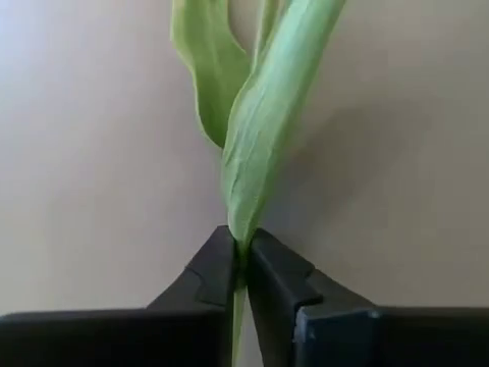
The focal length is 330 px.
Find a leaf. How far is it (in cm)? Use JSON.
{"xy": [214, 57], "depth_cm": 9.8}
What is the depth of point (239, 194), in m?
0.093
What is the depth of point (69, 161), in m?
0.131
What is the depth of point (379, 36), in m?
0.087
